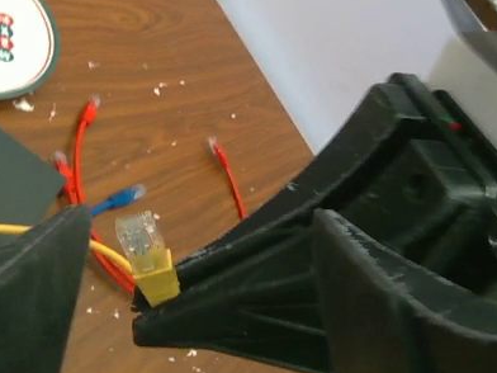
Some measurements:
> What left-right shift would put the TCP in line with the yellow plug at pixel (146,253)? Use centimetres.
Left 1.7 centimetres.
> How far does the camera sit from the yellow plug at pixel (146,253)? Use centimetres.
Roughly 15.9 centimetres.
